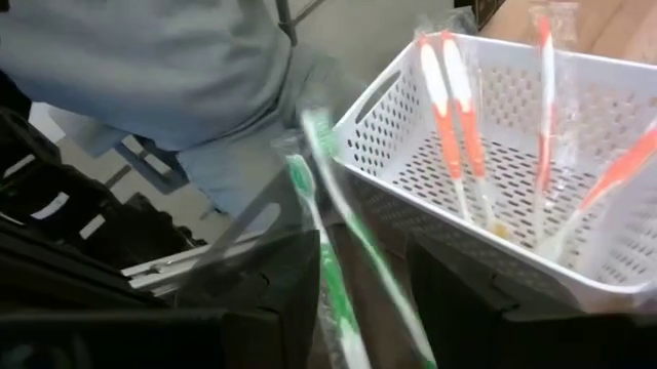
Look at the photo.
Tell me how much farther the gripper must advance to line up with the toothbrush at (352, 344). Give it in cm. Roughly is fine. 7 cm or so.
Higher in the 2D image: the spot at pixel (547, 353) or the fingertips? The fingertips are higher in the 2D image.
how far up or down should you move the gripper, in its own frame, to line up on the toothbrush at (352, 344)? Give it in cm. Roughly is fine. It's 11 cm down.
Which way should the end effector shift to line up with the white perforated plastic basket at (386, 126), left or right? Should be right.
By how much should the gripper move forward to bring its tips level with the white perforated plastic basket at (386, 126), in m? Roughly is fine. Still 0.19 m.
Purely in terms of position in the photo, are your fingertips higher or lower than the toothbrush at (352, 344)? In the photo, the fingertips appear higher than the toothbrush at (352, 344).
